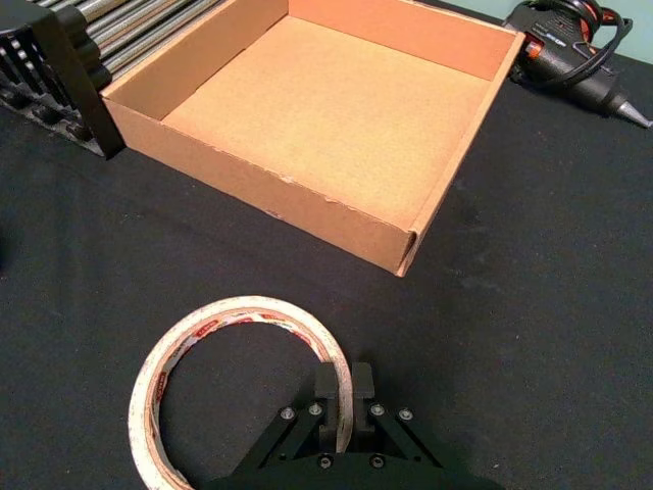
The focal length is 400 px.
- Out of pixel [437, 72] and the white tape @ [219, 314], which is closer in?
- The nearer one is the white tape @ [219, 314].
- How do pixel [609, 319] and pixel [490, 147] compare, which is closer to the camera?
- Pixel [609, 319] is in front.
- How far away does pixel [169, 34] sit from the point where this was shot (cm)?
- I'd say 26.2 cm.
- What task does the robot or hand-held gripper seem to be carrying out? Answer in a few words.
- Picking up or moving a tape roll
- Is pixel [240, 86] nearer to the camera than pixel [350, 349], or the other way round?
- Pixel [350, 349] is the nearer one.
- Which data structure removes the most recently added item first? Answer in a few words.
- A stack
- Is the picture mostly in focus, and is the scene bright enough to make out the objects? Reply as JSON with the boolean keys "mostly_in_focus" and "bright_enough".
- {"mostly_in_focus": true, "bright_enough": true}
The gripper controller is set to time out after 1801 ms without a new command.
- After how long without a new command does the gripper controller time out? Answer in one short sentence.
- The gripper controller times out after 1801 ms.
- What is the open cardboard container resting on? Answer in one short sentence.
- The open cardboard container is resting on a black surface.
